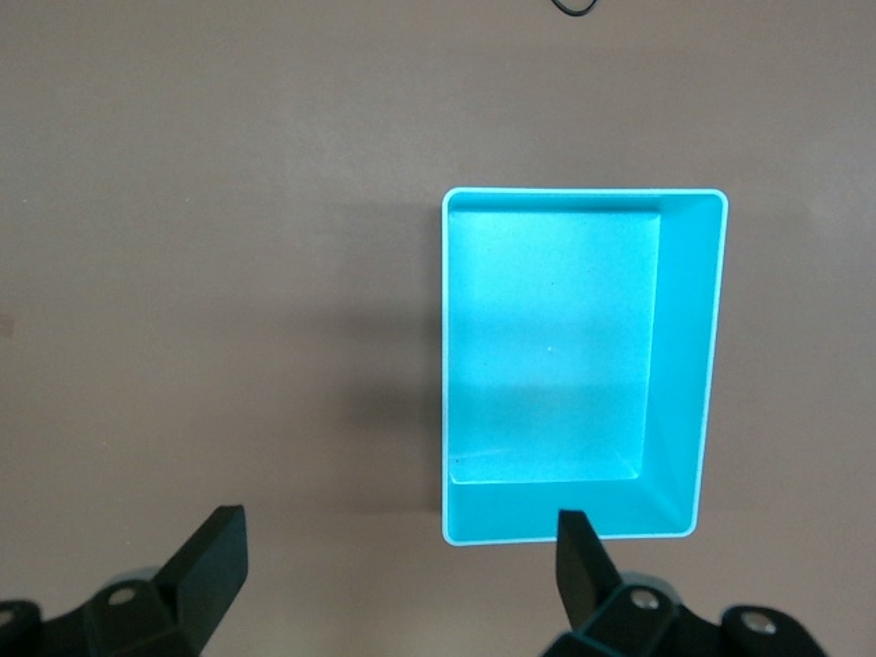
What left-right and up-down translation of the end effector aligns it with the blue box at (x=582, y=293), leaving depth alone?
a) left 0.162 metres, then down 0.053 metres
b) right 0.162 metres, then up 0.053 metres
c) right 0.162 metres, then down 0.053 metres
d) left 0.162 metres, then up 0.053 metres
b
gripper pushed 0.2 metres where it points... still short of the blue box at (x=582, y=293)?
a) Yes
b) No
a
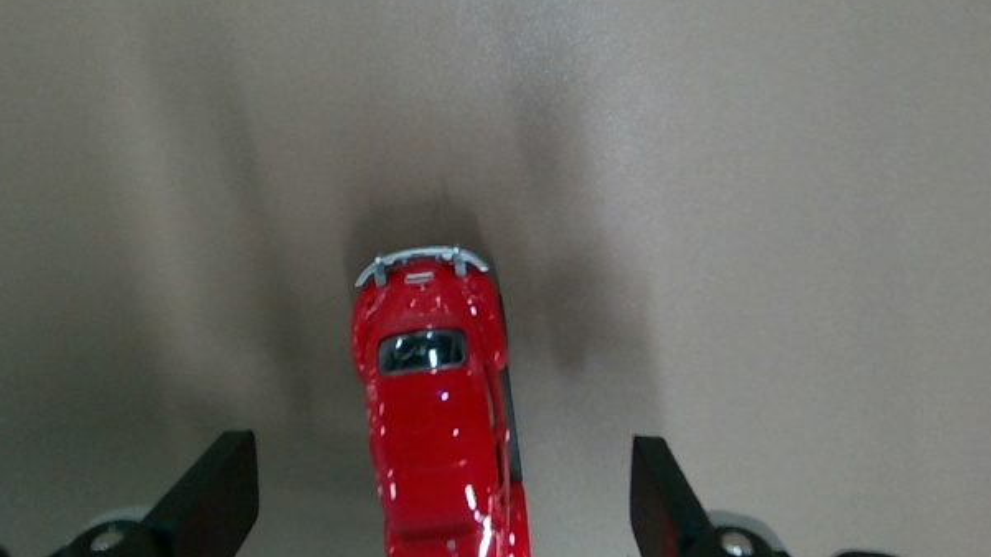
What left-right and up-down translation of the end effector aligns it with the toy at (x=427, y=315), leaving depth alone?
a) left 0.006 metres, then down 0.033 metres
b) left 0.006 metres, then up 0.033 metres
b
